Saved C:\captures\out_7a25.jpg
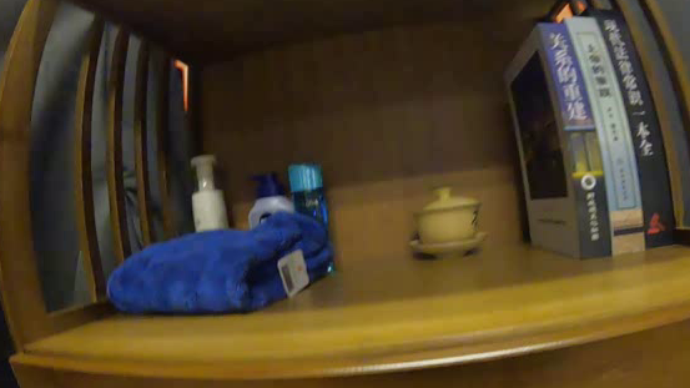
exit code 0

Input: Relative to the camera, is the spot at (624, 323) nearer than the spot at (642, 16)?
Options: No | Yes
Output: Yes
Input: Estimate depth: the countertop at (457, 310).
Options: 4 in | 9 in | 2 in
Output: 9 in
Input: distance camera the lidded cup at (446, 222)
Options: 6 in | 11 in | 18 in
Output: 18 in
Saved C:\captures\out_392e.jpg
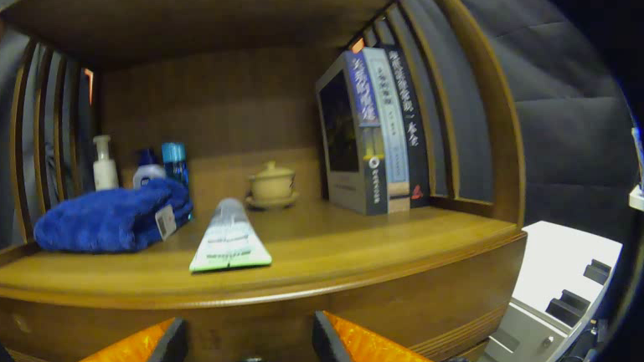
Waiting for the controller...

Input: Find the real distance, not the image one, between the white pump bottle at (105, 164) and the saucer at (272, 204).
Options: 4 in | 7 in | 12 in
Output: 12 in
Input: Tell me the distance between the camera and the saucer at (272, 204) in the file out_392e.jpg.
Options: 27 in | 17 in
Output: 17 in
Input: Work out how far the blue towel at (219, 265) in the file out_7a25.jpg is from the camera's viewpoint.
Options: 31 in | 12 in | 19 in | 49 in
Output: 12 in
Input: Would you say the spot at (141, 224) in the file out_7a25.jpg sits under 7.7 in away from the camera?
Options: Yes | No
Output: No
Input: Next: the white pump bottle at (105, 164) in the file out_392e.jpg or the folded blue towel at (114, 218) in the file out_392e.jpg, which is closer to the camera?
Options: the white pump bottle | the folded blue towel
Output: the folded blue towel
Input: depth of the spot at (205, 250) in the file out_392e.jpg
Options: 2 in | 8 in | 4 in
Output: 8 in
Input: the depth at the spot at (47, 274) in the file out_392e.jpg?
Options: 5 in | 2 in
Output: 5 in
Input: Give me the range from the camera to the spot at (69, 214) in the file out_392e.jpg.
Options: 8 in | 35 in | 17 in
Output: 8 in
